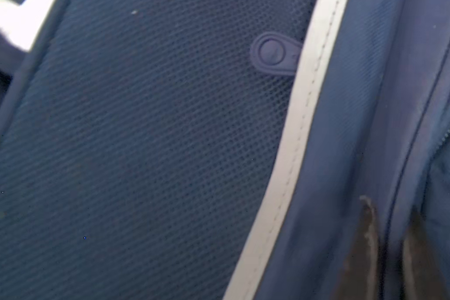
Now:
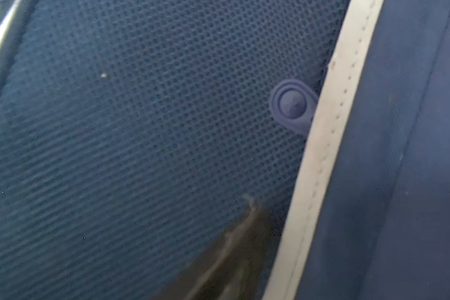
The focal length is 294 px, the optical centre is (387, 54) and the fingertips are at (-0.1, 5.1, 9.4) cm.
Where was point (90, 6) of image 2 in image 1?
out of view
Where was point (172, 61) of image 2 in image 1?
[189, 1]
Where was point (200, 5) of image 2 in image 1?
out of view
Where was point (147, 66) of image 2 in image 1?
[169, 5]
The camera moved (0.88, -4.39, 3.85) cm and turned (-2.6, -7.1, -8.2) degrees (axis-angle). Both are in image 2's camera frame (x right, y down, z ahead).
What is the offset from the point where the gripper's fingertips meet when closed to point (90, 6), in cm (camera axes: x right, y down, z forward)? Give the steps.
Match in image 1: out of view, so can't triangulate
Depth: about 9.6 cm
Right of the camera = (x - centre x) * depth / focal length = (90 - 387) * 9.6 / 294 = -9.7 cm
Down from the camera = (y - centre y) * depth / focal length = (6 - 54) * 9.6 / 294 = -1.6 cm
Offset = (right, down, depth) - fingertips = (-9.7, -1.6, 9.6) - (-0.1, 5.1, 9.4) = (-9.6, -6.7, 0.2) cm
Would the fingertips close on that exact spot? no
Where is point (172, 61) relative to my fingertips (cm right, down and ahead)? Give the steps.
Match in image 1: (189, 1)
Lens distortion: small
Without the rotation = (189, 1) rotated by (2.6, 7.1, 8.2) degrees = (246, -32)
Disparity in y = -32 - 61 = -93 px
Pixels from centre = -32 - 54 = -86 px
Depth = (focal length * move down - pixels from centre * move ahead) / disparity = (294 * (-4.39) - (-86) * 3.85) / (-93) = (-1290.66 - (-331.1)) / (-93) = -959.56 / (-93) = 10.3 cm
Right of the camera = (x - centre x) * depth / focal length = (172 - 387) * 10.3 / 294 = -7.5 cm
Down from the camera = (y - centre y) * depth / focal length = (61 - 54) * 10.3 / 294 = 0.2 cm
Offset = (right, down, depth) - fingertips = (-7.5, 0.2, 10.3) - (-0.1, 5.1, 9.4) = (-7.4, -4.9, 0.9) cm
Would the fingertips close on that exact spot? no
